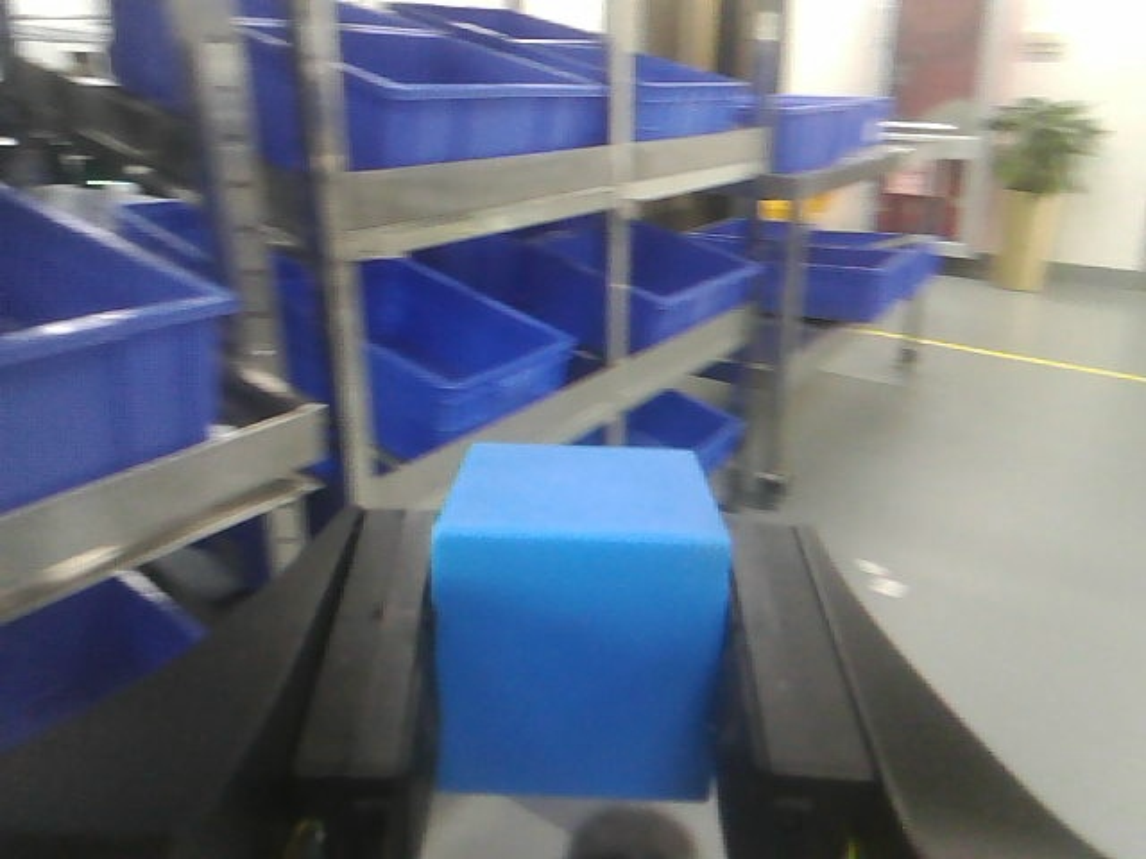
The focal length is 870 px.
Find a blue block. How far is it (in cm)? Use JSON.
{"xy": [584, 620], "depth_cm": 9.9}
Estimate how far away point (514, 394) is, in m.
1.333
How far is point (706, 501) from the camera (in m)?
0.107
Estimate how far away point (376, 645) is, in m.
0.089
